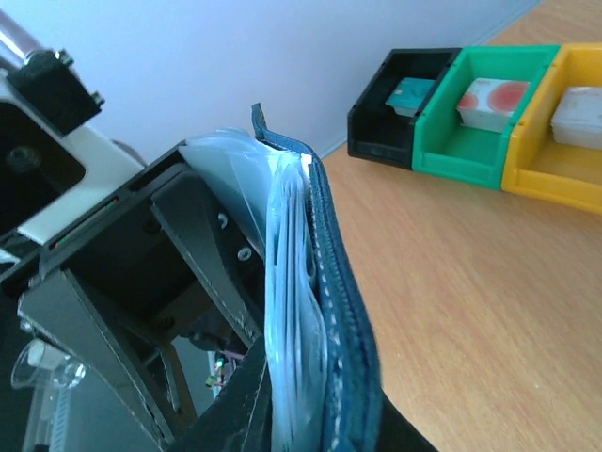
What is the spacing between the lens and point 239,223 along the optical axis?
143mm

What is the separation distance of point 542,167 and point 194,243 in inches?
18.57

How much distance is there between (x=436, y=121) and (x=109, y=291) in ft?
1.567

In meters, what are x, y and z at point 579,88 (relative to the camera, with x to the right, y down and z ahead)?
(0.332, -0.159, 0.431)

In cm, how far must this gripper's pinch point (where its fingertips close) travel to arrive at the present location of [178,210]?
6.7

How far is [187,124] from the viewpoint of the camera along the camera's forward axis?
2.059 ft

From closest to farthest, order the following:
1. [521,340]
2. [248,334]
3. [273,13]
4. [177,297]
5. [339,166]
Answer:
[248,334]
[177,297]
[521,340]
[273,13]
[339,166]

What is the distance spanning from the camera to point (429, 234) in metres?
0.490

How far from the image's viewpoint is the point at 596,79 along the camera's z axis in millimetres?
427

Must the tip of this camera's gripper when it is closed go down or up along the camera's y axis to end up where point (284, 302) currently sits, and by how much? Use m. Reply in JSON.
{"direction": "up", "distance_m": 0.018}

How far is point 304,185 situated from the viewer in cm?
9.6

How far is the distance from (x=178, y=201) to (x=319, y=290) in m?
0.075

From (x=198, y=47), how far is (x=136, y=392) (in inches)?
21.79

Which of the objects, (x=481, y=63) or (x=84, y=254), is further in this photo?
(x=481, y=63)

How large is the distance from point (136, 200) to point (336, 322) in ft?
0.331

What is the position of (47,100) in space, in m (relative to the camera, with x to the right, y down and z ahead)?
(-0.074, -0.036, 0.109)

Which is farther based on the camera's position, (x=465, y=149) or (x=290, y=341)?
(x=465, y=149)

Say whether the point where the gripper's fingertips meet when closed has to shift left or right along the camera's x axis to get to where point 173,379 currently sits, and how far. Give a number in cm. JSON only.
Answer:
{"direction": "left", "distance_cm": 4.6}

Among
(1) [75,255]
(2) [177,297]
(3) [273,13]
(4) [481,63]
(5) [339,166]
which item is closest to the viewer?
(1) [75,255]

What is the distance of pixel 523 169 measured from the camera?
0.436m

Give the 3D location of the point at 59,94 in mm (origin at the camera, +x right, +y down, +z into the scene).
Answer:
(-72, -39, 110)

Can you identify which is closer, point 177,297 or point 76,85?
point 76,85

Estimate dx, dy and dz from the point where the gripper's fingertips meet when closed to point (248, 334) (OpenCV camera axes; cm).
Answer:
(-1.4, -0.3, 0.8)

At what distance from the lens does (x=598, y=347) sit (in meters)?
0.341

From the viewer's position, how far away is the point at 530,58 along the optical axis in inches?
18.09

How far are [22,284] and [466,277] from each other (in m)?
0.426

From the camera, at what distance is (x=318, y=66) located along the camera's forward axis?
0.626 metres
